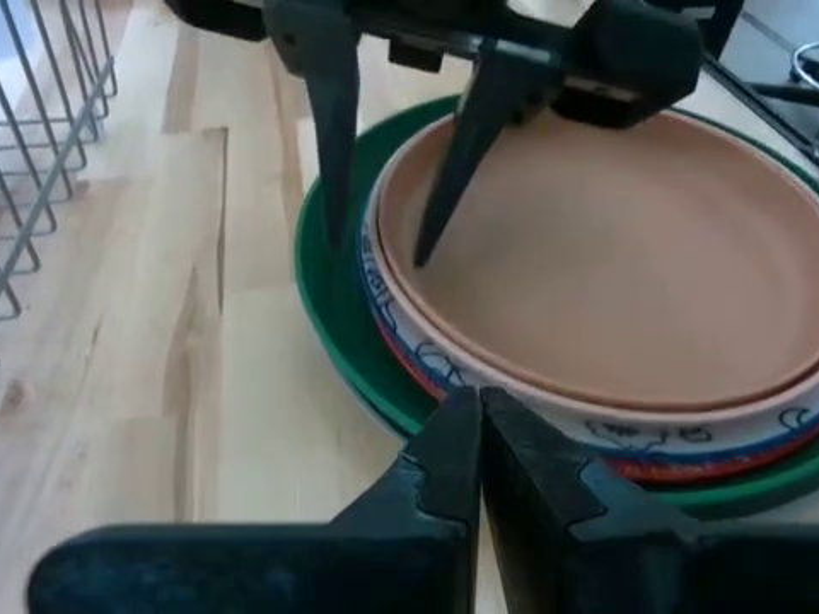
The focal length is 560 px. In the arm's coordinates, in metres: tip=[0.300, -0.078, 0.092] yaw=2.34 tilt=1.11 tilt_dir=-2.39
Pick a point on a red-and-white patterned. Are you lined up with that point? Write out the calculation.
Red-and-white patterned: pixel (681, 447)
Going straight down, the gripper lands at: (453, 584)
Offset right in the image ≈ 0.068 m
Offset up in the image ≈ 0.024 m
Image right, in the arm's axes = (cos(yaw), sin(yaw)) = (cos(2.34), sin(2.34)) = (-0.696, 0.718)
Image up, in the arm's axes = (-sin(yaw), cos(yaw)) = (-0.718, -0.696)
Move = offset right × image right + offset up × image up = 0.068 × (-0.696, 0.718) + 0.024 × (-0.718, -0.696) = (-0.065, 0.032) m
Target = tip + move = (0.300, -0.078) + (-0.065, 0.032) = (0.235, -0.046) m
Length of the move = √((-0.065)² + 0.032²) = 0.072 m
Lined up (within 0.02 m)? 0.072 ≥ 0.02, so no
